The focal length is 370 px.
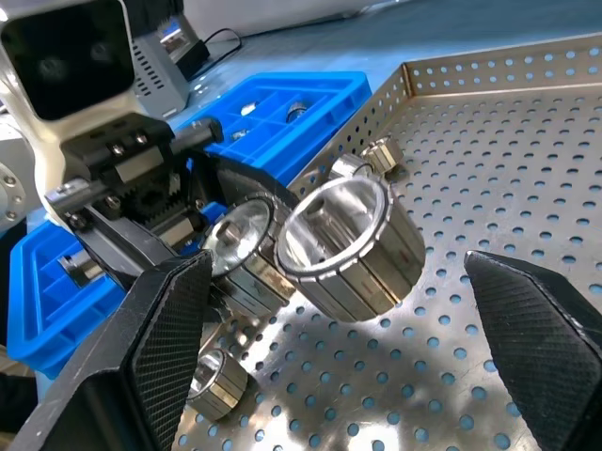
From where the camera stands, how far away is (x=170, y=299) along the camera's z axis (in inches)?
2.90

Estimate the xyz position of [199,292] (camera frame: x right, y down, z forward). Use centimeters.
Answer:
(-2.4, 1.6, 9.1)

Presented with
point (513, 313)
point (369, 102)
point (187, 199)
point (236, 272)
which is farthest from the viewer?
point (369, 102)

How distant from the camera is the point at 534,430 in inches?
2.89

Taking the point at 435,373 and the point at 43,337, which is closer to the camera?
the point at 435,373

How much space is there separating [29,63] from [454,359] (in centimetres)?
22.0

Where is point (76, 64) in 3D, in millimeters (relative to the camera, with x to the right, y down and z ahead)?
(-79, -59, 132)

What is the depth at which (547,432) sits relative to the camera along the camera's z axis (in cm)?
6.9

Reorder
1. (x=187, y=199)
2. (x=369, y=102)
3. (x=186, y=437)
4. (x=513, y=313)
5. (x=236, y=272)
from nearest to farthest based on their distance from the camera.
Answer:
(x=513, y=313), (x=236, y=272), (x=187, y=199), (x=186, y=437), (x=369, y=102)

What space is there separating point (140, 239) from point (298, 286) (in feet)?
0.20

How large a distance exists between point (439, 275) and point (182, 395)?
19.4 centimetres

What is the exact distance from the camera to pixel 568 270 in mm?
200

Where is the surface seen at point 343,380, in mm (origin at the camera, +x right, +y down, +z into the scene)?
(26, 86, 207)

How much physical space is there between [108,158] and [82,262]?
0.138 ft

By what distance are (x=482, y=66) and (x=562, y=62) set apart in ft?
0.20

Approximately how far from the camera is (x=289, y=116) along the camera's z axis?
422 mm

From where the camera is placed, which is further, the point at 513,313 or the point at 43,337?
the point at 43,337

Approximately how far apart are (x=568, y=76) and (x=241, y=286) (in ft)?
1.11

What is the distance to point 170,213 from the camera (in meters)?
0.17

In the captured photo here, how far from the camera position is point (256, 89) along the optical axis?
0.51m

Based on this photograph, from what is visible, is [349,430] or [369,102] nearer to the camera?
[349,430]

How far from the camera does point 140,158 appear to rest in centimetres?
14.9

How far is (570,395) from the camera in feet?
0.21
